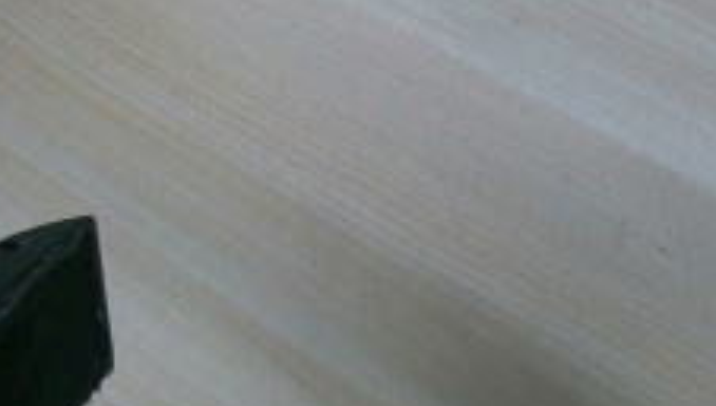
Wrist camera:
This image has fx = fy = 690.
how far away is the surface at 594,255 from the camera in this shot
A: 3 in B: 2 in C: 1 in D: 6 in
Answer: D
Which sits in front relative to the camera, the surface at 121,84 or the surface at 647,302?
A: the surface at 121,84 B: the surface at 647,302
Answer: B
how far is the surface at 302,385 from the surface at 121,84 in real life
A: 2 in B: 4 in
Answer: B
